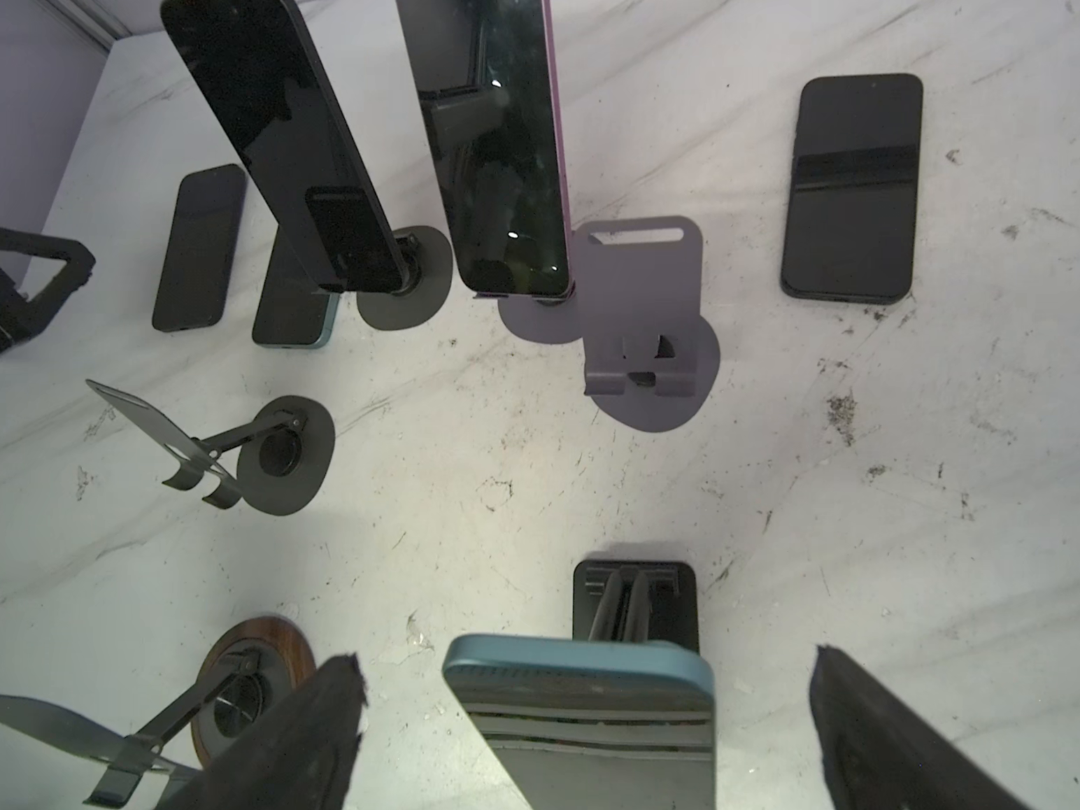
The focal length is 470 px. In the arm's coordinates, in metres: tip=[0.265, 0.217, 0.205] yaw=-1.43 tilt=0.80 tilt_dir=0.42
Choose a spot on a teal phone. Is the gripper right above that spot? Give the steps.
Teal phone: pixel (590, 715)
Spot straight below the gripper: (597, 654)
Error right in the picture ≈ -0.006 m
Error up in the picture ≈ -0.017 m
Picture right, in the arm's axes = (cos(yaw), sin(yaw)) = (cos(-1.43), sin(-1.43)) = (0.140, -0.990)
Picture up, in the arm's axes = (-sin(yaw), cos(yaw)) = (0.990, 0.140)
Move = error right × picture right + error up × picture up = -0.006 × (0.140, -0.990) + (-0.017) × (0.990, 0.140) = (-0.018, 0.004) m
New position = tip + move = (0.265, 0.217) + (-0.018, 0.004) = (0.247, 0.221) m
Length of the move = √((-0.018)² + 0.004²) = 0.018 m
Lined up (within 0.02 m)? 0.018 < 0.02, so yes
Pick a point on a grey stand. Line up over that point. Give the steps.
Grey stand: pixel (650, 345)
Spot straight below the gripper: (597, 654)
Error right in the picture ≈ 0.006 m
Error up in the picture ≈ 0.117 m
Picture right, in the arm's axes = (cos(yaw), sin(yaw)) = (cos(-1.43), sin(-1.43)) = (0.140, -0.990)
Picture up, in the arm's axes = (-sin(yaw), cos(yaw)) = (0.990, 0.140)
Move = error right × picture right + error up × picture up = 0.006 × (0.140, -0.990) + 0.117 × (0.990, 0.140) = (0.117, 0.010) m
New position = tip + move = (0.265, 0.217) + (0.117, 0.010) = (0.382, 0.227) m
Length of the move = √(0.117² + 0.010²) = 0.117 m
Already lined up (within 0.02 m)? 0.117 ≥ 0.02, so no
